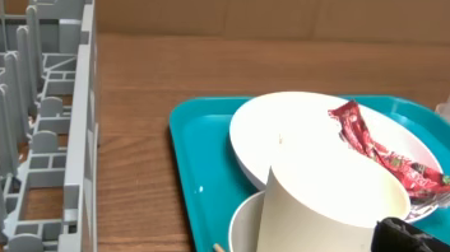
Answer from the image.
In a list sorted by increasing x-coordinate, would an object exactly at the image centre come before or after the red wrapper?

before

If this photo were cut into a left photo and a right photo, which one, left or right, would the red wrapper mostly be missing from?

left

